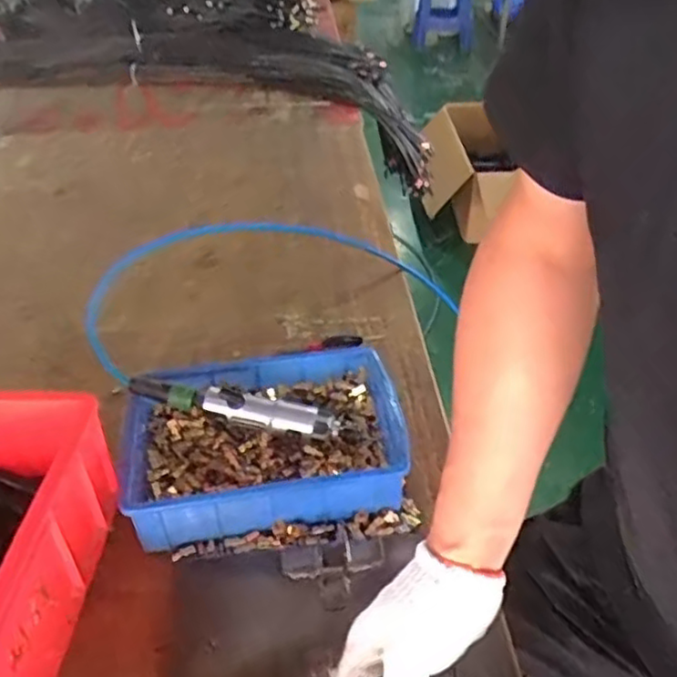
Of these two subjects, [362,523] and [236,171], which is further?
[236,171]

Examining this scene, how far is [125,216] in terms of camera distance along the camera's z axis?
134.3 cm

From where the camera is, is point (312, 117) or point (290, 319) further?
point (312, 117)

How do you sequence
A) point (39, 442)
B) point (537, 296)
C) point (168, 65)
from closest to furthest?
1. point (537, 296)
2. point (39, 442)
3. point (168, 65)

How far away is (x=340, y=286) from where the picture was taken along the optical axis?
1.07 m

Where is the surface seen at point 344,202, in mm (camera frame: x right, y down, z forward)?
(13, -266, 1333)

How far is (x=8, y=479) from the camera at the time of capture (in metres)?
0.73

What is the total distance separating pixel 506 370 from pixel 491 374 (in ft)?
0.04

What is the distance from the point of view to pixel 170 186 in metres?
1.38

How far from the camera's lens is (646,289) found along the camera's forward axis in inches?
12.58

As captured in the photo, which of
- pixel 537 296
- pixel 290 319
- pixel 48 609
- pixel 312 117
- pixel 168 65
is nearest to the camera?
pixel 537 296

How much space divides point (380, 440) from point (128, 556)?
29.5 cm

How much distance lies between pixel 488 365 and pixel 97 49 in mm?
1829

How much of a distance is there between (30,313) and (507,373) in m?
0.91

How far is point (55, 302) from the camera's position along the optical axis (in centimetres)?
114.4

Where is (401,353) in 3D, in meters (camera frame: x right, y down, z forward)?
(0.088, 0.022, 0.953)

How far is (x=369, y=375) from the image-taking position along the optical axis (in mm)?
819

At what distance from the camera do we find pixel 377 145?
203.8 centimetres

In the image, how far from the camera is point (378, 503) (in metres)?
0.71

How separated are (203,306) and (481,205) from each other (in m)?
1.58

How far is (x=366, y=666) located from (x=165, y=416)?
42.4 centimetres

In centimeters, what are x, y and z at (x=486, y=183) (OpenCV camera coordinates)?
(53.3, -55.9, 244.8)

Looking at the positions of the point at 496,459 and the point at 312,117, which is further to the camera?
the point at 312,117
